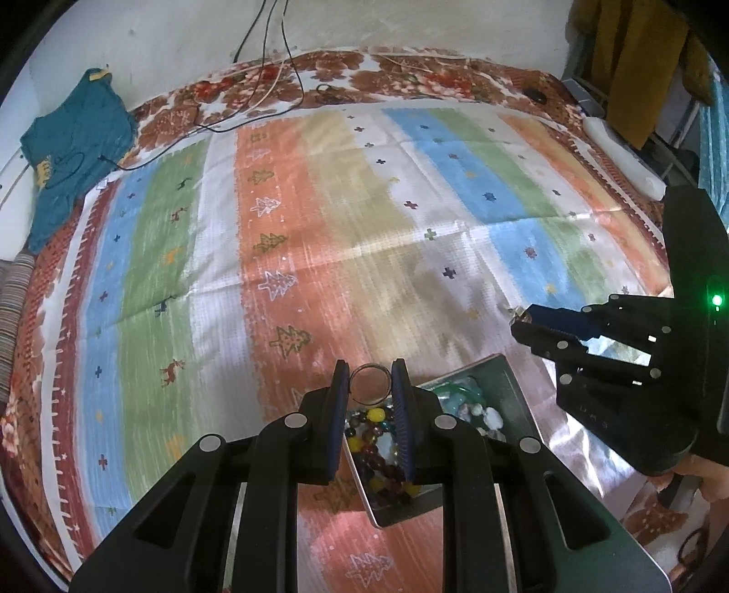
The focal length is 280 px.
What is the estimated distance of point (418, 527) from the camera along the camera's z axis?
18.3 cm

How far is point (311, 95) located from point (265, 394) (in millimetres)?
671

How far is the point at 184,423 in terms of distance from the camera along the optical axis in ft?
0.689

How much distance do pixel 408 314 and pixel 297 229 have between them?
173 mm

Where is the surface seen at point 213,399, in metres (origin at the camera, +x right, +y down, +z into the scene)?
(-0.149, 0.094, 0.227)

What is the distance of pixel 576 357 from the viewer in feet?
0.393

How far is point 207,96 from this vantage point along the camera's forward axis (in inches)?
20.69

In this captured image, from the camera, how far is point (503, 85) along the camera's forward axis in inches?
26.29

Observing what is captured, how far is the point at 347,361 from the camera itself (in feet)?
0.864

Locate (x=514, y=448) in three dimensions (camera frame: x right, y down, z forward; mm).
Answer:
(41, 42, 63)

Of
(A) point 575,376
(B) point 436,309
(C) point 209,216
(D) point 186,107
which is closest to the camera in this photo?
(A) point 575,376

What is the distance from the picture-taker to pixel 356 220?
349 mm

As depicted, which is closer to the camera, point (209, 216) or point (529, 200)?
point (209, 216)

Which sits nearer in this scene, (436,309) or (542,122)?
(436,309)

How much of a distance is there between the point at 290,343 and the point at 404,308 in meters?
0.123

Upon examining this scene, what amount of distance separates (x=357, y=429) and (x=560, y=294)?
310 mm

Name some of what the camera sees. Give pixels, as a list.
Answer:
- ring (370, 383)

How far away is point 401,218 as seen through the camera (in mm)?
353
